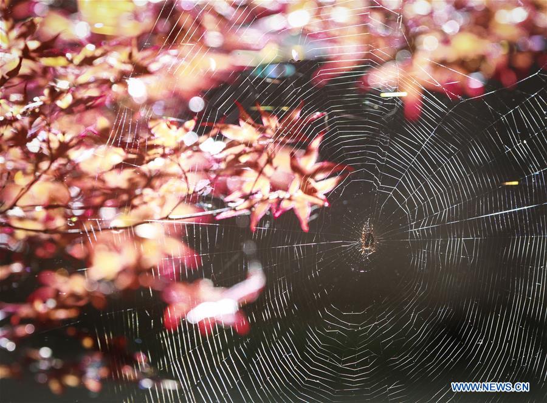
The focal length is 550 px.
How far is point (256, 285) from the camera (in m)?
0.294
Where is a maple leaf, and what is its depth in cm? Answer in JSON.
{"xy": [310, 183], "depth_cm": 29.2}
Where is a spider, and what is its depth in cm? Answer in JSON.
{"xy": [368, 240], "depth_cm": 29.1}
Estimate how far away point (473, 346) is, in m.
0.291
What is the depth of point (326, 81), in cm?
28.9
